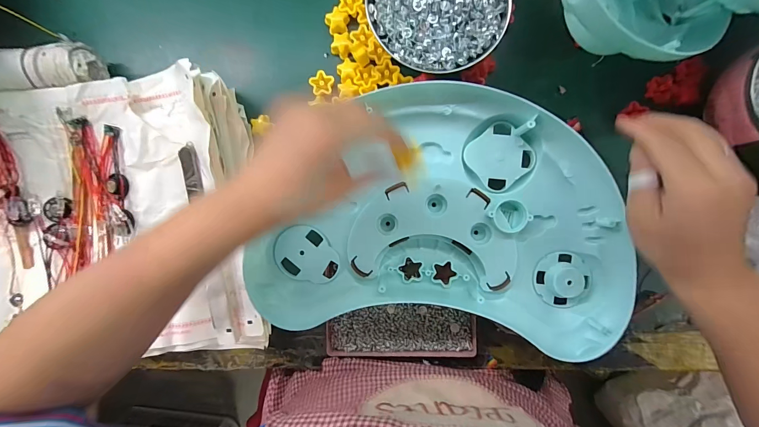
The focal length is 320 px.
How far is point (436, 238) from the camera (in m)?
0.28
